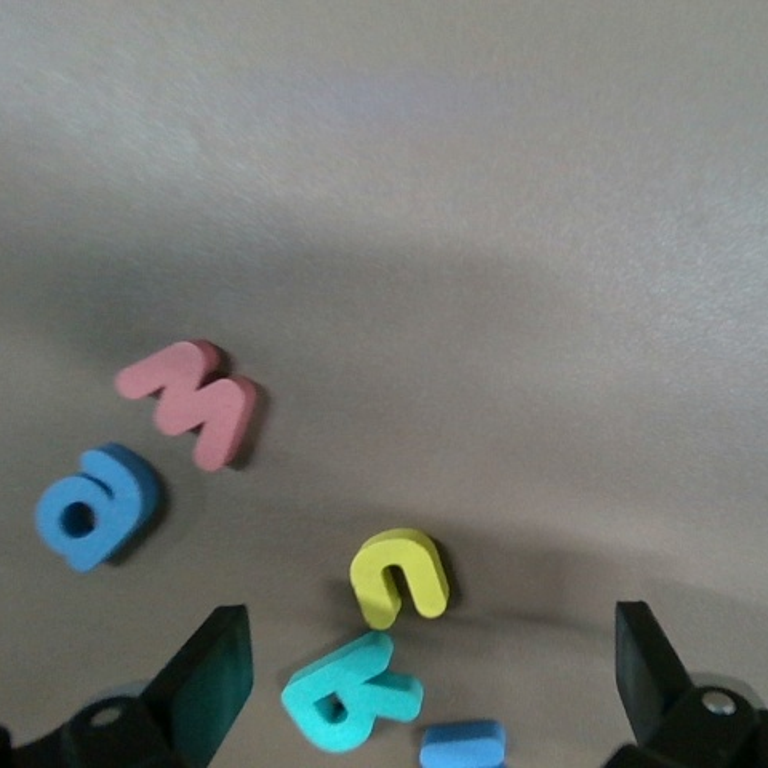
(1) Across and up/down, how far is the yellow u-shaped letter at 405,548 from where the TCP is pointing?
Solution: 0.3in left, then 0.7in up
